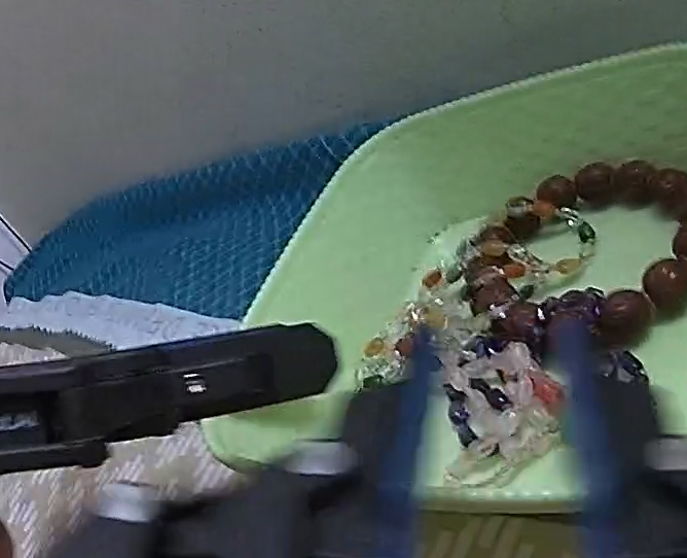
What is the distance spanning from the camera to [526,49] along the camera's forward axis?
0.266m

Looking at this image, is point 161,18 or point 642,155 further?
point 161,18

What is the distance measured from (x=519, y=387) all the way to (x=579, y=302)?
35 mm

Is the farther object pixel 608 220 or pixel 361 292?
pixel 361 292

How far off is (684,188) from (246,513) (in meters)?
0.188

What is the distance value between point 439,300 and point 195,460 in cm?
14.0

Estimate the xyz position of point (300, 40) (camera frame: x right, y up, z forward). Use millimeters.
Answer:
(-27, 126, 323)

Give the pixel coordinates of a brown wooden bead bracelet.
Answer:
(684, 200)

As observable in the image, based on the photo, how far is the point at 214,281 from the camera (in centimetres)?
39.6

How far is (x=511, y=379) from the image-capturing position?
0.195 metres

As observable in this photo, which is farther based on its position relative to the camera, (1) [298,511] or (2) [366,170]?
(2) [366,170]

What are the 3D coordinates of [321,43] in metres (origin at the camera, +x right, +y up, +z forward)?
(-0.015, 0.123, 0.318)

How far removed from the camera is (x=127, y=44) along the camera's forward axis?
395 millimetres

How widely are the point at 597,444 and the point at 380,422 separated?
0.033 metres

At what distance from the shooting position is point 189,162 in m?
0.467

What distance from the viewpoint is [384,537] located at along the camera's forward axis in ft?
0.247

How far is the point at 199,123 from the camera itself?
42.4 centimetres

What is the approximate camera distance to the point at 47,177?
0.621 meters
